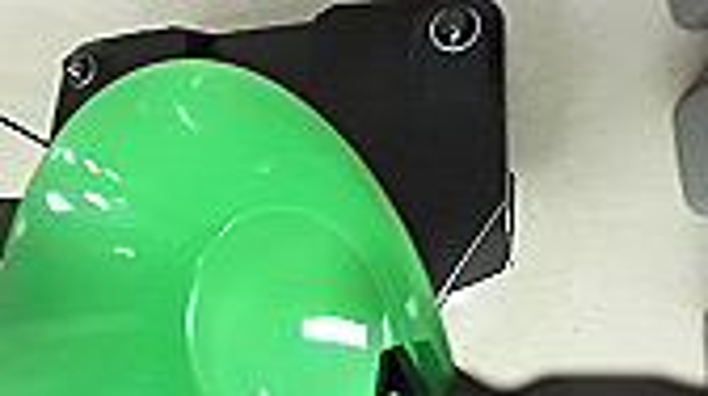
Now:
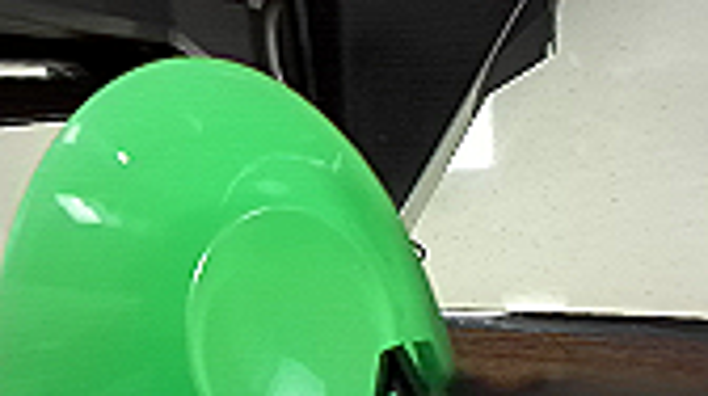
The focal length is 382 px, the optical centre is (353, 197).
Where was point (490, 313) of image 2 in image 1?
out of view
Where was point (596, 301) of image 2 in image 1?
out of view
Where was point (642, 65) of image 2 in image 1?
[594, 272]
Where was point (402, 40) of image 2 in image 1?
hidden
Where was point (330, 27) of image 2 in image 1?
hidden
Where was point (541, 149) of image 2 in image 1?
[504, 338]
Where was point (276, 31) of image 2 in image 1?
hidden
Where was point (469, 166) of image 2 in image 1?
hidden
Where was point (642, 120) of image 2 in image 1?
[598, 323]
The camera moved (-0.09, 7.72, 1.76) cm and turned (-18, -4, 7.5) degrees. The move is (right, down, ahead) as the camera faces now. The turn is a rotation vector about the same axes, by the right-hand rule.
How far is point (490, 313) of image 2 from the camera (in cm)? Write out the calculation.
Match in image 1: out of view, so can't triangulate
Depth by eye ≈ 76.3 cm
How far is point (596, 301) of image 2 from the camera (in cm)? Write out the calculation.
Match in image 1: out of view, so can't triangulate
Depth by eye ≈ 70.0 cm
